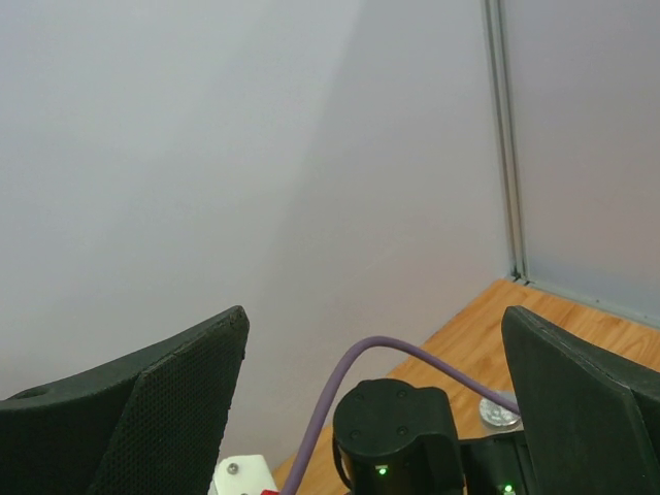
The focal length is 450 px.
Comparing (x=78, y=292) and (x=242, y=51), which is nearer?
(x=78, y=292)

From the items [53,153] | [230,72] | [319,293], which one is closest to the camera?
[53,153]

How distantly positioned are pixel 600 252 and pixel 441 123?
1.396 feet

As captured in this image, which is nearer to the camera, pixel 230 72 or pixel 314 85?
pixel 230 72

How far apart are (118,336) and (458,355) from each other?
1.958ft

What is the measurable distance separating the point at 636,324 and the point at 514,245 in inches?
12.45

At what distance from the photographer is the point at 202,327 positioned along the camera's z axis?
0.12 meters

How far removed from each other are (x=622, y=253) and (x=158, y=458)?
952mm

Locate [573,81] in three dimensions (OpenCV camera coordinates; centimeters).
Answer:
(43.3, -29.5, 74.9)

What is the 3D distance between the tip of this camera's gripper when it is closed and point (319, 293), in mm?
593

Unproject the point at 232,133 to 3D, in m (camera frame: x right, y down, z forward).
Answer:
(-0.126, -0.149, 0.600)

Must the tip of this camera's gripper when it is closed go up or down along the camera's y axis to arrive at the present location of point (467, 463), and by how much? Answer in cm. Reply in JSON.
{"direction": "down", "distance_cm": 13.2}

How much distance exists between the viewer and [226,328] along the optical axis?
0.433ft

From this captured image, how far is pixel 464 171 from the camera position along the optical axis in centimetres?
87.5

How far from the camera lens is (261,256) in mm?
663

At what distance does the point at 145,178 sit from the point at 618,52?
2.393 feet

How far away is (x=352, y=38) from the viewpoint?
66.6cm

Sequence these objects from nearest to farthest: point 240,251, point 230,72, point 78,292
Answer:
point 78,292, point 230,72, point 240,251

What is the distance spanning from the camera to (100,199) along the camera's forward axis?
1.745 feet

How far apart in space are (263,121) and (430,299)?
0.50 meters

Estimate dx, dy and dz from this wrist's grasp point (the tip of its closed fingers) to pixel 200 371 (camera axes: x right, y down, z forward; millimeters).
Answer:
(-46, 11, -36)

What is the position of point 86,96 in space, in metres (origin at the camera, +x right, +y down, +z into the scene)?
(-0.260, -0.162, 0.504)

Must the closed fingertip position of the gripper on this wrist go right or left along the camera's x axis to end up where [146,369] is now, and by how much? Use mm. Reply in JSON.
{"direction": "left", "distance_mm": 50}

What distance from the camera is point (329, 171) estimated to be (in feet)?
2.29

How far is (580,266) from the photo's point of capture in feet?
3.00

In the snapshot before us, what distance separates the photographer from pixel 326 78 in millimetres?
657

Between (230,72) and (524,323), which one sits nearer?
(524,323)
